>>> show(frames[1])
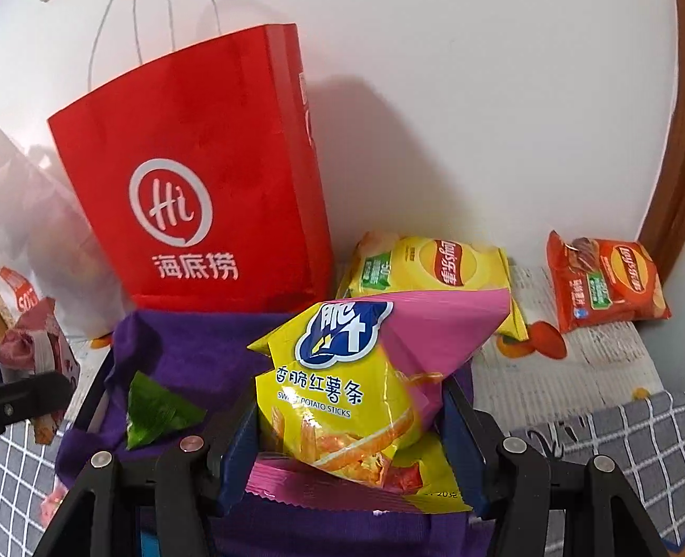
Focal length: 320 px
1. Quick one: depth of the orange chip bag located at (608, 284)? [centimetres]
About 27.4 centimetres.
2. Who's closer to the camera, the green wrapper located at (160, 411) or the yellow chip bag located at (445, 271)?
The green wrapper.
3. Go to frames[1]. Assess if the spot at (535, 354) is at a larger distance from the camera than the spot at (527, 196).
No.
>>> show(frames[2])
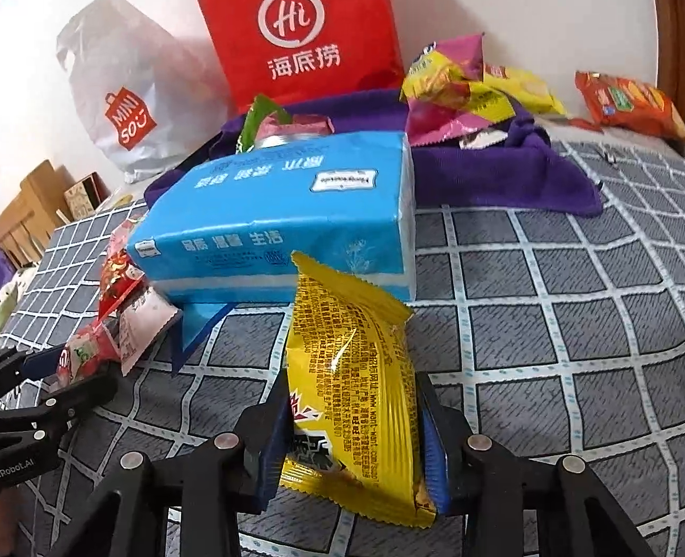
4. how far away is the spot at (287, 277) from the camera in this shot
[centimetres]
About 15.0 centimetres.
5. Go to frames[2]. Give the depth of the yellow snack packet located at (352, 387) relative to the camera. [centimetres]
About 8.4 centimetres.
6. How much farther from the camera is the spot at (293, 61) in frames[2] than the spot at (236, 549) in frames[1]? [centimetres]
19.4 centimetres.
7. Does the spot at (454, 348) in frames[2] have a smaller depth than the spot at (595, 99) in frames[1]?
Yes.
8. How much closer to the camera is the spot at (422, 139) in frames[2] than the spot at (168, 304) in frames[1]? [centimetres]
6.5 centimetres.
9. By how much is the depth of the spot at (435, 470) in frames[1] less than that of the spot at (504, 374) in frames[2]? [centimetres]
2.7 centimetres.
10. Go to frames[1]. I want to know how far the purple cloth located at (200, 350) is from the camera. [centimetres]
About 30.1 centimetres.
